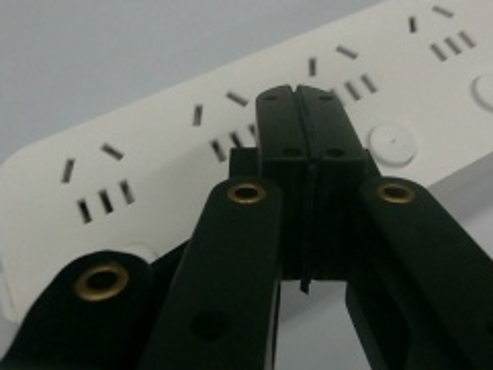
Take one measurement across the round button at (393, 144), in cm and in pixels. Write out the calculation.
Real span ≈ 1.4 cm
Endpoints: (370, 133), (412, 154)
Span in the image = √((412 - 370)² + (154 - 133)²) = 47 px
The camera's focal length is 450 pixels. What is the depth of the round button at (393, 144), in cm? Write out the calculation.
Depth = focal length × real span / span in the image = 450 × 1.4 / 47 = 13.4 cm
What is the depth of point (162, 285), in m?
0.066
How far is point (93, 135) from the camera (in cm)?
13.7
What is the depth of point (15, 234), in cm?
12.3
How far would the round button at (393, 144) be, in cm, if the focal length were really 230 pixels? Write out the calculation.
Depth = focal length × real span / span in the image = 230 × 1.4 / 47 = 6.9 cm
